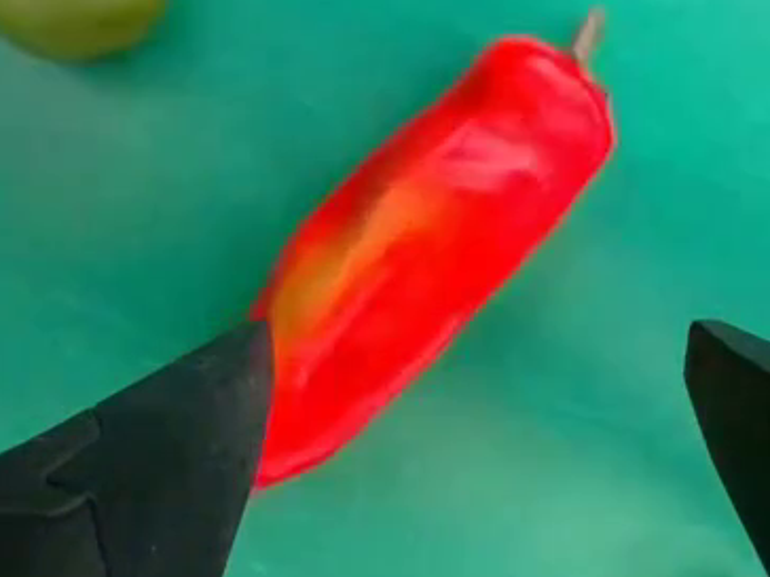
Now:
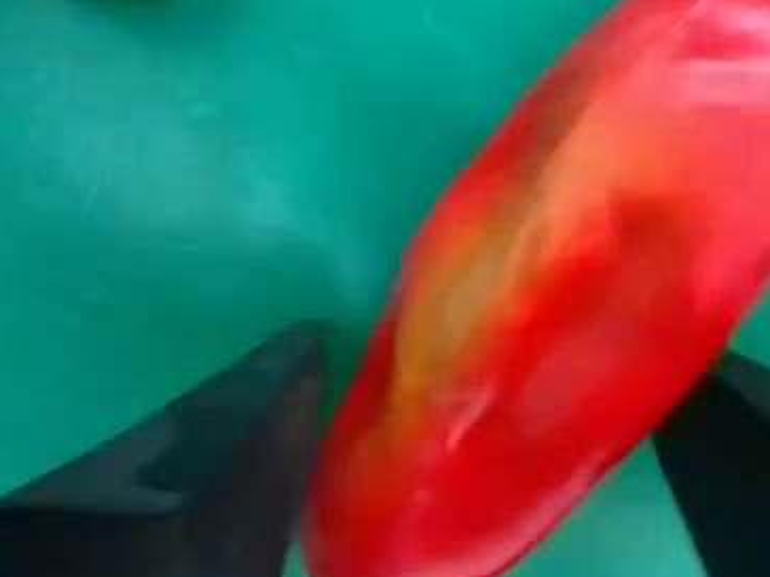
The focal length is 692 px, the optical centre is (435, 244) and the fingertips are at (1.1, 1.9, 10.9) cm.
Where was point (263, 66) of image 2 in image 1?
[193, 122]
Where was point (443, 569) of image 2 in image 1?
[294, 454]
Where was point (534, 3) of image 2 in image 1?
[382, 94]
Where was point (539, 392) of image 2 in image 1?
[357, 346]
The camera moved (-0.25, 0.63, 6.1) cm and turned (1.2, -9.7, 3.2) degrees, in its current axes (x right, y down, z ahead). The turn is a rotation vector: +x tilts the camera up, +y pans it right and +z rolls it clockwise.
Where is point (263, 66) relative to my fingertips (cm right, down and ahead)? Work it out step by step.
Same point in image 1: (193, 122)
Lens distortion: small
Corrected for the turn = (193, 122) rotated by (-1.2, 9.7, -3.2) degrees = (313, 152)
Parallax in y = 152 - 66 = 86 px
Pixels from centre = 152 - 244 = -92 px
Depth = (focal length * move down - pixels from centre * move ahead) / parallax = (692 * 0.63 - (-92) * 6.1) / 86 = (435.96 - (-561.2)) / 86 = 997.16 / 86 = 11.6 cm
Right of the camera = (x - centre x) * depth / focal length = (263 - 435) * 11.6 / 692 = -2.9 cm
Down from the camera = (y - centre y) * depth / focal length = (66 - 244) * 11.6 / 692 = -3.0 cm
Offset = (right, down, depth) - fingertips = (-2.9, -3.0, 11.6) - (1.1, 1.9, 10.9) = (-4.0, -4.9, 0.7) cm
Is that point where the fingertips would close? no
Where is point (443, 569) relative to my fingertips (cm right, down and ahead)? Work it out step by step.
Same point in image 1: (294, 454)
Lens distortion: small
Corrected for the turn = (294, 454) rotated by (-1.2, 9.7, -3.2) degrees = (425, 470)
Parallax in y = 470 - 569 = -99 px
Pixels from centre = 470 - 244 = 226 px
Depth = (focal length * move down - pixels from centre * move ahead) / parallax = (692 * 0.63 - 226 * 6.1) / (-99) = (435.96 - 1378.6) / (-99) = -942.64 / (-99) = 9.5 cm
Right of the camera = (x - centre x) * depth / focal length = (443 - 435) * 9.5 / 692 = 0.1 cm
Down from the camera = (y - centre y) * depth / focal length = (569 - 244) * 9.5 / 692 = 4.5 cm
Offset = (right, down, depth) - fingertips = (0.1, 4.5, 9.5) - (1.1, 1.9, 10.9) = (-1.0, 2.6, -1.4) cm
Is that point where the fingertips would close? no
